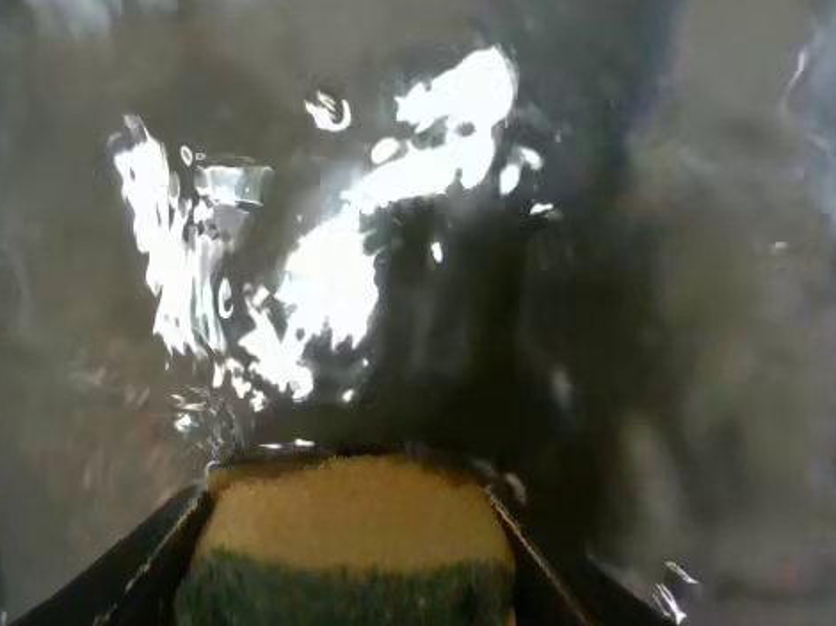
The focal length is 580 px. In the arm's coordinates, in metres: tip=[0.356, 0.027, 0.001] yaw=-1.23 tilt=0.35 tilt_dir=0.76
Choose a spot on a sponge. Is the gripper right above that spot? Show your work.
Sponge: at (349, 564)
Where the gripper would land: (341, 515)
Offset right in the picture ≈ 0.004 m
Offset up in the picture ≈ 0.004 m
Picture right, in the arm's axes = (cos(yaw), sin(yaw)) = (cos(-1.23), sin(-1.23)) = (0.334, -0.942)
Picture up, in the arm's axes = (-sin(yaw), cos(yaw)) = (0.942, 0.334)
Move = offset right × picture right + offset up × picture up = 0.004 × (0.334, -0.942) + 0.004 × (0.942, 0.334) = (0.005, -0.002) m
Goal = tip + move = (0.356, 0.027) + (0.005, -0.002) = (0.361, 0.025) m
Length of the move = √(0.005² + (-0.002)²) = 0.005 m
Lined up (within 0.02 m)? 0.005 < 0.02, so yes
